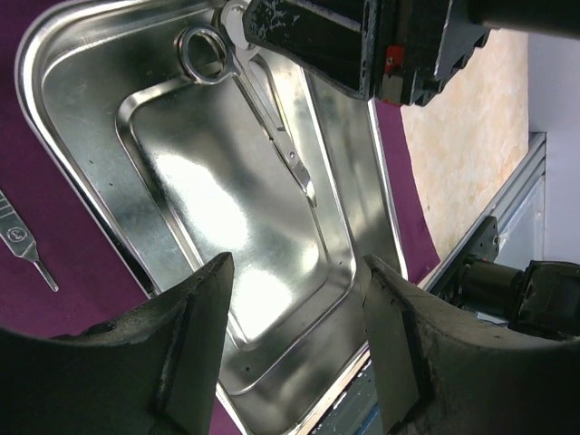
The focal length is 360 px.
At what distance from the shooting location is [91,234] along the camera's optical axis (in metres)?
0.163

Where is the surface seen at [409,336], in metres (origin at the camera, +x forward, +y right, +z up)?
(0.084, 0.027, -0.028)

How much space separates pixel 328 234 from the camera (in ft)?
0.889

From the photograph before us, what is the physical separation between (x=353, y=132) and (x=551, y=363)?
0.220 meters

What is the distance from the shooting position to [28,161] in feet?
0.466

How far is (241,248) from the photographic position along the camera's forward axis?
0.723 feet

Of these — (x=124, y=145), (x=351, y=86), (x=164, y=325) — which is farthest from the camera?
(x=124, y=145)

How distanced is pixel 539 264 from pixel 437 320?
1.214 ft

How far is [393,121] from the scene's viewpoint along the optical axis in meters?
0.295

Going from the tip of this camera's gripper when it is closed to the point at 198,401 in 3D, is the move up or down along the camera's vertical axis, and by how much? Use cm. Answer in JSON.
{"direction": "down", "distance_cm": 3.3}

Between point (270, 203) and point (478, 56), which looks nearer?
point (270, 203)

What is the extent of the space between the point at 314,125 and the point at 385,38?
133mm

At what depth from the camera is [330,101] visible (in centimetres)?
23.9

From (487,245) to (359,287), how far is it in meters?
0.265

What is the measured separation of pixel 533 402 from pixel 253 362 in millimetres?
220

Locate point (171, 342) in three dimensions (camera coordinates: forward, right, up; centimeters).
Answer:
(7.9, -2.8, -2.8)

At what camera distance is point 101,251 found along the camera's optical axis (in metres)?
0.167

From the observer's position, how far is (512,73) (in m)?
0.450

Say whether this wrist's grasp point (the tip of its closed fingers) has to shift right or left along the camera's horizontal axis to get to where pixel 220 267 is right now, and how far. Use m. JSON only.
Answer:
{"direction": "left", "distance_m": 0.028}

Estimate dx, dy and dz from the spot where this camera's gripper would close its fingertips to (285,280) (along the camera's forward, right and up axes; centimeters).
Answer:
(10.1, -0.8, -2.5)

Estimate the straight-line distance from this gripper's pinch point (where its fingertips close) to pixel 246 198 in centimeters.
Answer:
7.9

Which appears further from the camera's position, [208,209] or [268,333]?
[268,333]

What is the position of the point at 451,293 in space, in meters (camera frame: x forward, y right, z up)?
(0.422, 0.188, -0.090)

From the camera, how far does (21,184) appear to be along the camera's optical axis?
14.2 cm

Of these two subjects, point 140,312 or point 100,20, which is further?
point 100,20

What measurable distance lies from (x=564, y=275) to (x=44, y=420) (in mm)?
420

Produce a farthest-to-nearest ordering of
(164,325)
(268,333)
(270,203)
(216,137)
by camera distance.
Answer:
(268,333) > (270,203) > (216,137) > (164,325)
